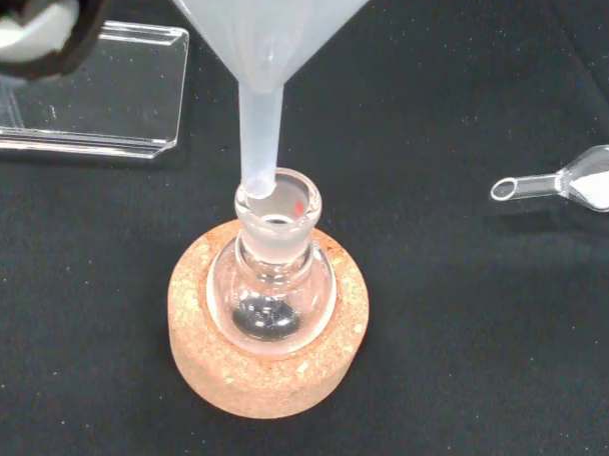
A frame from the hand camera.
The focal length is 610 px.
What's the depth of point [89, 274] in this frame? Round it. Don't use digits. twenty-seven centimetres
Which object lies further away from the lens, point [389, 277] or the flask at pixel [270, 282]? point [389, 277]
Let me know how far beyond point [529, 371] point [422, 137] sits along the viewing direction. Round it. Don't use digits. eight centimetres
how far away is point [469, 205] from the camera in this shot
Round it. Don't use digits. thirty-two centimetres
Pick the farther one: point [399, 451] or point [364, 17]. point [364, 17]
